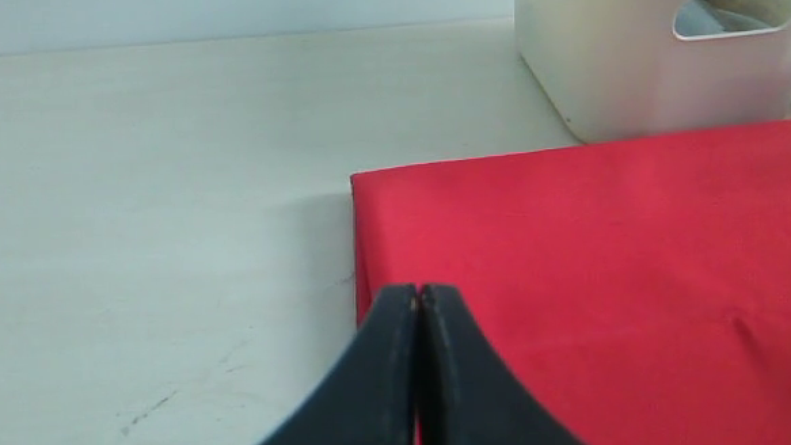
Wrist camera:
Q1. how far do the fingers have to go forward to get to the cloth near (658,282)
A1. 20.9 cm.

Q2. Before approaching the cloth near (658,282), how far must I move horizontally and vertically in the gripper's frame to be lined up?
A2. Right by 12.7 cm, then down by 11.7 cm.

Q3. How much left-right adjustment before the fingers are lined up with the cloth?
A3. Right by 12.7 cm.

